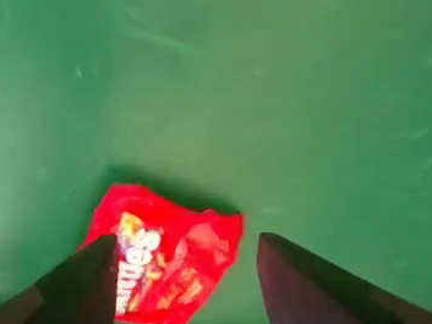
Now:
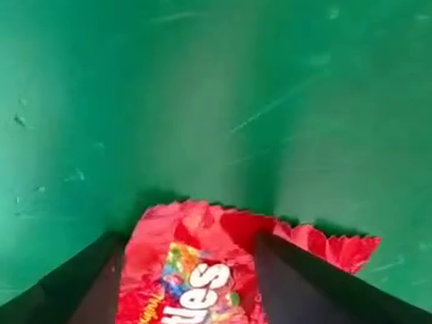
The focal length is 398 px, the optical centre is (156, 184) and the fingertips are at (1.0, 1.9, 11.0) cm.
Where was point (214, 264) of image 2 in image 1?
[150, 232]
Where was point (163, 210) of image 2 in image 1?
[118, 188]
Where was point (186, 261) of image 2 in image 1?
[132, 227]
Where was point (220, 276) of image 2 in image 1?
[154, 242]
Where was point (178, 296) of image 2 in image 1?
[125, 254]
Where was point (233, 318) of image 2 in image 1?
[162, 278]
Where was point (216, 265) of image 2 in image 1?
[152, 232]
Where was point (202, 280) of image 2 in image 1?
[142, 243]
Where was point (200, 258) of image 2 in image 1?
[141, 226]
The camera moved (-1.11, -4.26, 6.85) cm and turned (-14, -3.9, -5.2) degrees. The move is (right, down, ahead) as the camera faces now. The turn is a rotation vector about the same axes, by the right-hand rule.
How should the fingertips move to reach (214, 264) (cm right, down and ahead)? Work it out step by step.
Same point in image 1: (150, 232)
Lens distortion: small
With the camera's turn undone = (150, 232) rotated by (14, 3.9, 5.2) degrees = (177, 135)
Parallax in y = 135 - 264 = -129 px
Pixels from centre = 135 - 184 = -49 px
Depth = (focal length * move down - pixels from centre * move ahead) / parallax = (398 * (-4.26) - (-49) * 6.85) / (-129) = (-1695.48 - (-335.65)) / (-129) = -1359.83 / (-129) = 10.5 cm
Right of the camera = (x - centre x) * depth / focal length = (214 - 156) * 10.5 / 398 = 1.5 cm
Down from the camera = (y - centre y) * depth / focal length = (264 - 184) * 10.5 / 398 = 2.1 cm
From the fingertips = (right, down, depth) - fingertips = (1.5, 2.1, 10.5) - (1.0, 1.9, 11.0) = (0.5, 0.2, -0.5) cm
Would the fingertips close on that exact spot? yes
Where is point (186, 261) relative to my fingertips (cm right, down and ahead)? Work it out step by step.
Same point in image 1: (132, 227)
Lens distortion: small
With the camera's turn undone = (132, 227) rotated by (14, 3.9, 5.2) degrees = (160, 128)
Parallax in y = 128 - 261 = -133 px
Pixels from centre = 128 - 184 = -56 px
Depth = (focal length * move down - pixels from centre * move ahead) / parallax = (398 * (-4.26) - (-56) * 6.85) / (-133) = (-1695.48 - (-383.6)) / (-133) = -1311.88 / (-133) = 9.9 cm
Right of the camera = (x - centre x) * depth / focal length = (186 - 156) * 9.9 / 398 = 0.7 cm
Down from the camera = (y - centre y) * depth / focal length = (261 - 184) * 9.9 / 398 = 1.9 cm
From the fingertips = (right, down, depth) - fingertips = (0.7, 1.9, 9.9) - (1.0, 1.9, 11.0) = (-0.3, 0.0, -1.1) cm
Would the fingertips close on that exact spot? yes
